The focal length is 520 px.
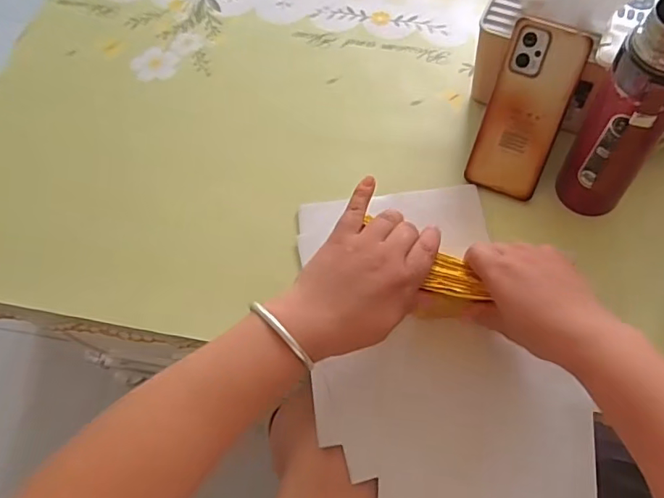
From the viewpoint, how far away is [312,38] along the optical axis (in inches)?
26.37

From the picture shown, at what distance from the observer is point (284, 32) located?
26.95 inches

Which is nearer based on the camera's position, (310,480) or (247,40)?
(310,480)

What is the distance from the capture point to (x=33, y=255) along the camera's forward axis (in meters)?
0.579

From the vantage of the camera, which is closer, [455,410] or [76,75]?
[455,410]

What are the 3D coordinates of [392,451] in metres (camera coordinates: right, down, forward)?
(0.054, 0.178, 0.438)

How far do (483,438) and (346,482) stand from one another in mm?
124

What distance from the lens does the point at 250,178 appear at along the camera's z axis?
62.2cm

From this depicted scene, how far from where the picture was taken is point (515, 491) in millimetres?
406

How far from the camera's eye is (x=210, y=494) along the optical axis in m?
0.524

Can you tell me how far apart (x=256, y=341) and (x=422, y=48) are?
452 millimetres

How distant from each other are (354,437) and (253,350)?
0.478 ft

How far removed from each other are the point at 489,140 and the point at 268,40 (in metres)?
0.323

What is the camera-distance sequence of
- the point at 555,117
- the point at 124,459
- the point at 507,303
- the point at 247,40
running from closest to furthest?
the point at 124,459 → the point at 507,303 → the point at 555,117 → the point at 247,40

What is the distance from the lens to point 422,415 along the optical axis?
44.2cm

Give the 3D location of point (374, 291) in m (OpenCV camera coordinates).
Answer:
(0.033, 0.032, 0.381)

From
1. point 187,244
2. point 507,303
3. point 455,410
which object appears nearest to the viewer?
point 507,303

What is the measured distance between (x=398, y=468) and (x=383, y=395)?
6.3 centimetres

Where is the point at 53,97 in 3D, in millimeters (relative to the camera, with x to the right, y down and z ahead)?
(-301, -165, 627)

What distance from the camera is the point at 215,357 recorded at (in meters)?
0.362

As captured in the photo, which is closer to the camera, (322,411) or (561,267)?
(561,267)

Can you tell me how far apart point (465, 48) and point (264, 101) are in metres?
0.254

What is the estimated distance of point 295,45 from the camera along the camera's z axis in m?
0.670
